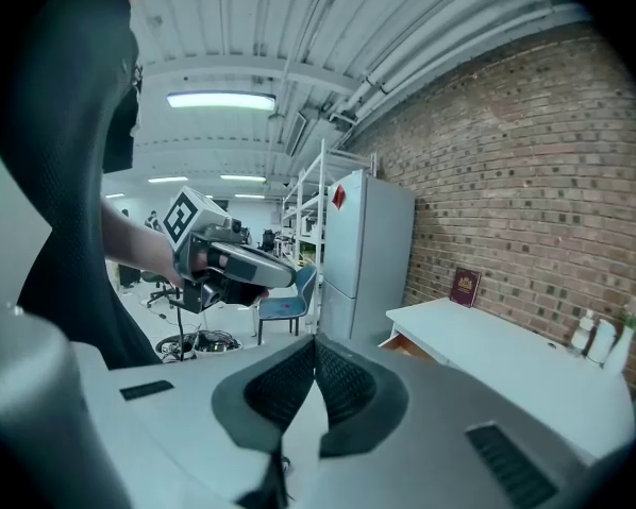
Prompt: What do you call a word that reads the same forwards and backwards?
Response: A palindrome

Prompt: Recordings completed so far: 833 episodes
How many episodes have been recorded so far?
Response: So far, 833 episodes have been recorded.

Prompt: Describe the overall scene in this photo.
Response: A gripper's jaws fill the foreground of a large indoor room with a white ceiling, strip lights and a brick wall. A person in dark clothing stands on the left with another gripper device by their hand, marked with a black and white square pattern. Further back are a tall fridge-like unit, white shelving and a blue chair, with a white table on the right.

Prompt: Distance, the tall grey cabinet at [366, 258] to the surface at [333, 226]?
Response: ~41.2 centimetres

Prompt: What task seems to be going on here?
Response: Working with hand-held grippers near a table

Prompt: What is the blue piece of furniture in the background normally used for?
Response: It is a chair, normally used for sitting on.

